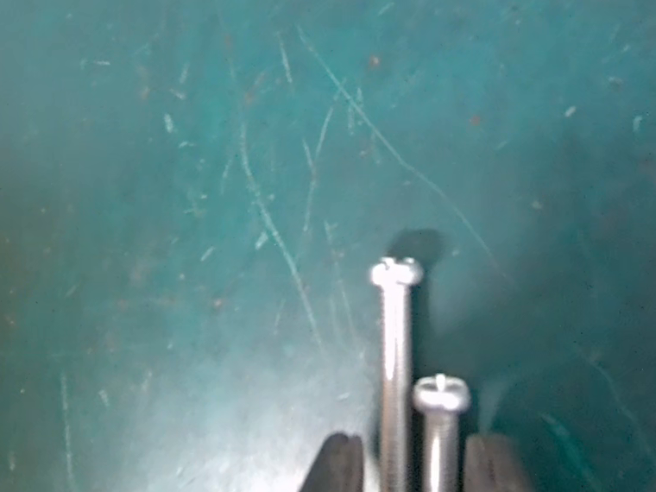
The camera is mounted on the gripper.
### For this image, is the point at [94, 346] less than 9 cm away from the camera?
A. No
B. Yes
A. No

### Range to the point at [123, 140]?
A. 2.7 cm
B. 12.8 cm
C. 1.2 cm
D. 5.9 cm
B. 12.8 cm

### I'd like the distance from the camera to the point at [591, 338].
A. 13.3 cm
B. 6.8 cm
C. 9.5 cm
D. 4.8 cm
C. 9.5 cm

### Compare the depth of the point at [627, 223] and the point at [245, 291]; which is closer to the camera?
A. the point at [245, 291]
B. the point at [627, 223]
B. the point at [627, 223]

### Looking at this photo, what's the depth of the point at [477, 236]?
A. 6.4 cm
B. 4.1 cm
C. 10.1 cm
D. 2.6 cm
C. 10.1 cm

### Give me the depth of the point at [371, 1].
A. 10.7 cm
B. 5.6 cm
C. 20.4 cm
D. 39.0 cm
A. 10.7 cm

